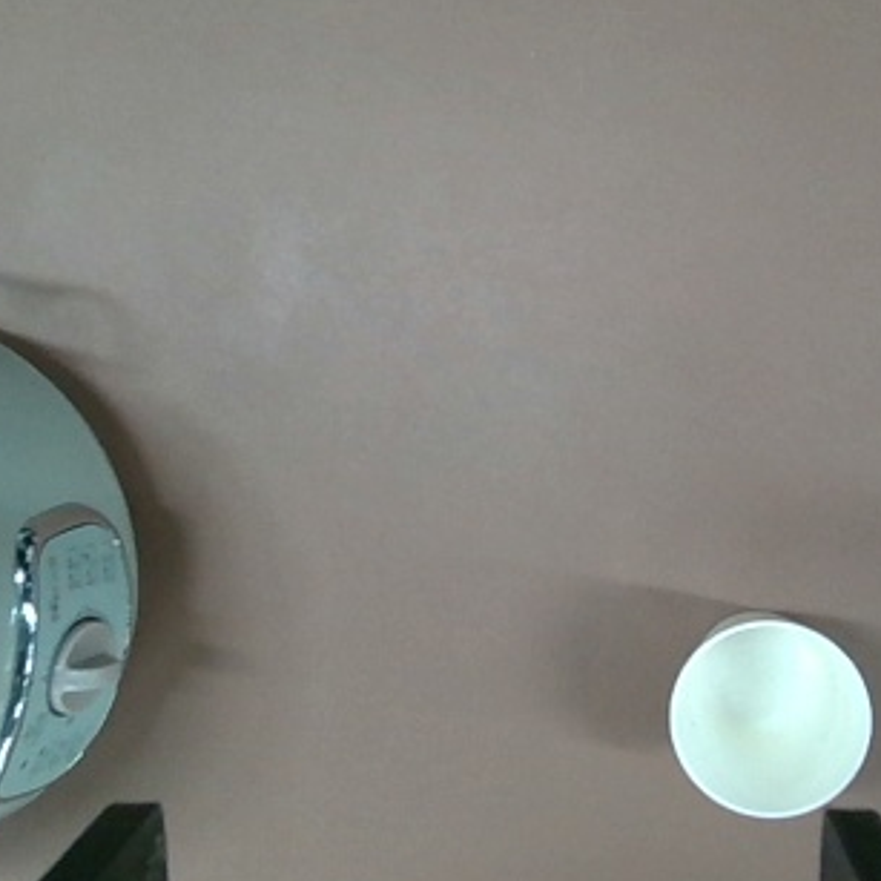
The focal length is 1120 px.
In this image, the depth of the cup is roughly 18in.
The cup is roughly 3in across.
